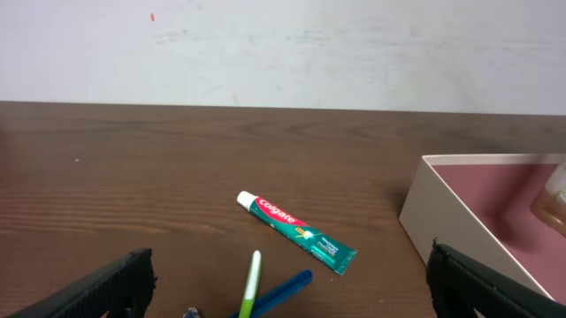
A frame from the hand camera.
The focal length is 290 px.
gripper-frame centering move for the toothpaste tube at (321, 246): 3.7 cm to the right, then 13.3 cm down.
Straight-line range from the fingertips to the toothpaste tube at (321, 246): 20.5 cm.
